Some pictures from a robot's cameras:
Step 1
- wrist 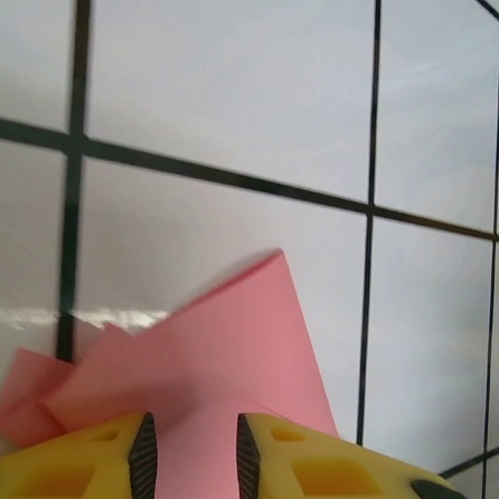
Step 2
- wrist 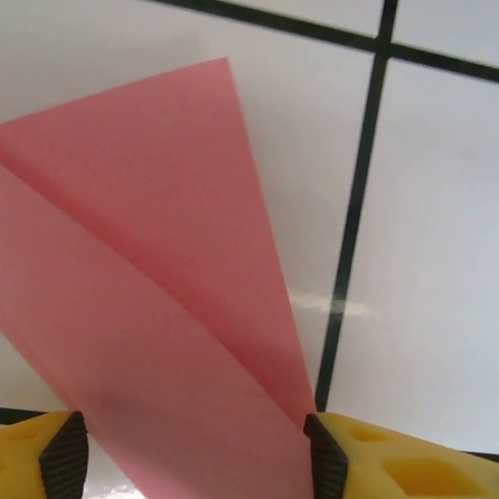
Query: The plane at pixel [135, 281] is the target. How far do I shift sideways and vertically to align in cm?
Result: 1.3 centimeters to the left, 2.7 centimeters up
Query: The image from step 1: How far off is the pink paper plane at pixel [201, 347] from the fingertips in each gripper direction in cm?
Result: 0.2 centimeters to the right, 1.0 centimeters up, 1.7 centimeters forward
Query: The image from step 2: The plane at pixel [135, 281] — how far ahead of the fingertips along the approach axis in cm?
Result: around 1.7 centimeters
